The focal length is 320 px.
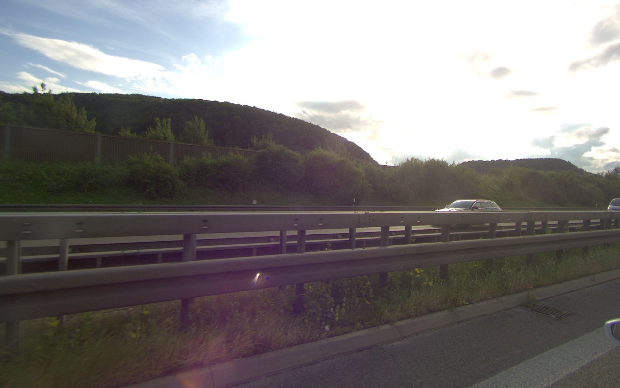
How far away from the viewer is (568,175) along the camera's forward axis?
191 feet

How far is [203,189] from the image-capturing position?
2446 cm

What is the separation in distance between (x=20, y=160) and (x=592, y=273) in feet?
90.6

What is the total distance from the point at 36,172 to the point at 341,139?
2945 cm

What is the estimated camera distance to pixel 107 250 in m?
4.00

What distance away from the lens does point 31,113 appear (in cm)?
2273

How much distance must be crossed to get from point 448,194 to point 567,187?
31031 mm

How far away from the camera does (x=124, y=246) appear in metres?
4.18

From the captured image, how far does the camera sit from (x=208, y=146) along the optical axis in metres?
27.9

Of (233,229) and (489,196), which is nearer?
(233,229)

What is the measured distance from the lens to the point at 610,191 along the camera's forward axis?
69217 millimetres

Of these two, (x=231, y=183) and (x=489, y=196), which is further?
(x=489, y=196)

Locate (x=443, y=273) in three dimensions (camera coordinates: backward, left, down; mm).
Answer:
(-5301, -2183, 1235)

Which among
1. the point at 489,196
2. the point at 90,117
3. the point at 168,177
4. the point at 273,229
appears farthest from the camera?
the point at 489,196

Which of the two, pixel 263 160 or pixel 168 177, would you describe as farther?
pixel 263 160

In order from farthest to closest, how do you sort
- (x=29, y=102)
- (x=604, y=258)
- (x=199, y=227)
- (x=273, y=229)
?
(x=29, y=102) → (x=604, y=258) → (x=273, y=229) → (x=199, y=227)

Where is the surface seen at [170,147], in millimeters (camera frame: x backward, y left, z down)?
(-26309, 11755, -3858)

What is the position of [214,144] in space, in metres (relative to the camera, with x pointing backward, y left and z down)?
(-28.20, 8.64, -4.41)

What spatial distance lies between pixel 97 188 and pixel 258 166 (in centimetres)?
1167

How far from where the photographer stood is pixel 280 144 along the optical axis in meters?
28.2

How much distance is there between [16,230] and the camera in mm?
2418

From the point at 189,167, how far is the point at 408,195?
70.1 feet

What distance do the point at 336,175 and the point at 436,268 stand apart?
970 inches
